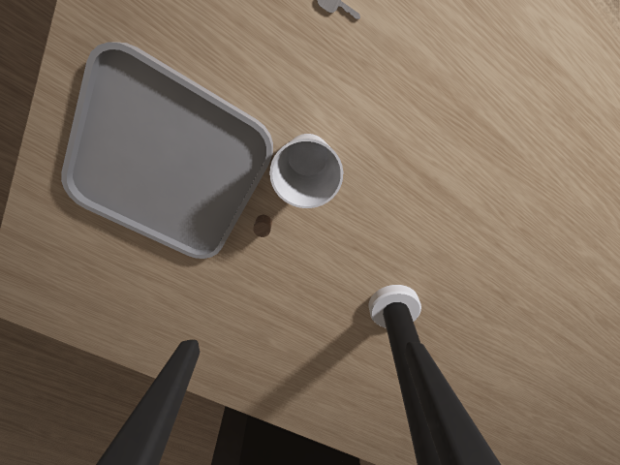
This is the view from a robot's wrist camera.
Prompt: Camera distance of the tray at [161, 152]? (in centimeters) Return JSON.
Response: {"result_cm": 45.4}

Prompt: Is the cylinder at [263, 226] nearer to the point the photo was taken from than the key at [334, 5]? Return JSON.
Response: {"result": false}

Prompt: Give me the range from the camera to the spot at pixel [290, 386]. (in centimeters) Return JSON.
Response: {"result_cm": 72.0}

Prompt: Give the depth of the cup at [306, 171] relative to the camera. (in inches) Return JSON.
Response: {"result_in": 18.3}

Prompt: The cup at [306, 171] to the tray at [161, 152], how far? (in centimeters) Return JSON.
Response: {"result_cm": 20.3}

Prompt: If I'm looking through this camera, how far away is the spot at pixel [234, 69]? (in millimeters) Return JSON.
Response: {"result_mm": 403}

